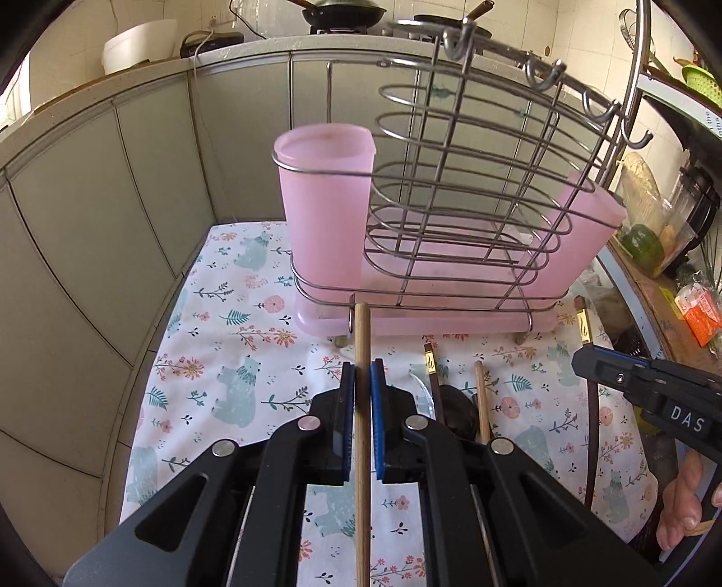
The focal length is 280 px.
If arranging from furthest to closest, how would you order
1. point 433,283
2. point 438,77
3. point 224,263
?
1. point 438,77
2. point 224,263
3. point 433,283

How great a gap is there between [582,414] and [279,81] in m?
1.027

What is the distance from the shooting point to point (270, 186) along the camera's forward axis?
0.946 m

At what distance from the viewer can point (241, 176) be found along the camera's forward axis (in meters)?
0.906

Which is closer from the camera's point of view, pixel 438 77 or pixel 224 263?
pixel 224 263

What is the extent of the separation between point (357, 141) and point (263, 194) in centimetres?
95.2

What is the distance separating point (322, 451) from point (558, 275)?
0.766 feet

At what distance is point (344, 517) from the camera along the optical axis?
149 mm

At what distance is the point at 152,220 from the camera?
642mm

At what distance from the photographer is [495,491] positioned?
0.052m

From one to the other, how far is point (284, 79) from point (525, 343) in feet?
3.003

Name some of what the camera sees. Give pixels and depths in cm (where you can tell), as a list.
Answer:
- pink cup (323, 208): 14.9 cm
- wire utensil rack (451, 180)
- light wooden chopstick (362, 334): 12.9 cm
- floral cloth (225, 361): 22.1 cm
- dark spoon (456, 406): 20.6 cm
- green pepper (640, 244)

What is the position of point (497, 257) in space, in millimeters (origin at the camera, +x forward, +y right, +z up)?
(275, 148, 45)

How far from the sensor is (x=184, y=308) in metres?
0.243

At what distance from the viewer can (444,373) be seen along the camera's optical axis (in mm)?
229

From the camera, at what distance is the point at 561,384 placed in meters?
0.224

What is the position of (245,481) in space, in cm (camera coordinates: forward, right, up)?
(6.2, -3.4, -5.3)

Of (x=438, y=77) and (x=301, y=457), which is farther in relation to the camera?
(x=438, y=77)
